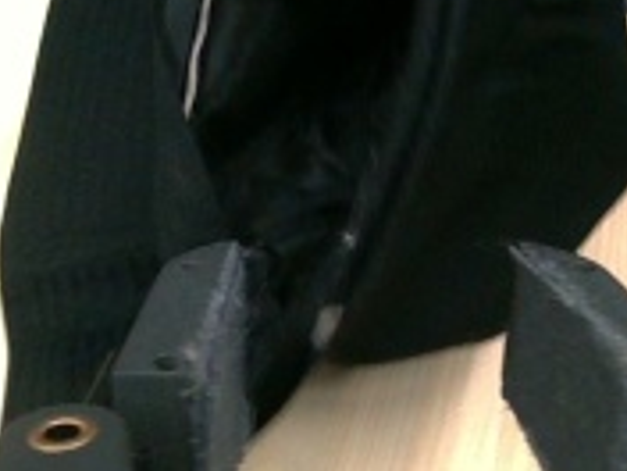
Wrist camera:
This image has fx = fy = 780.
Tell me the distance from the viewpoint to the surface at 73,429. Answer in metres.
0.069 m
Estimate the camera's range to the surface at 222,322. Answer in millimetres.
89 mm
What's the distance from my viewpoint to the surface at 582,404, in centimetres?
8.1 cm
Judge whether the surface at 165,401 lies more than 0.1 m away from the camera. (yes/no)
no
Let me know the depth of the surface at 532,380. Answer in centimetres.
9.4 cm
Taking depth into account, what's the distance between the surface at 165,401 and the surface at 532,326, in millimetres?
46 mm
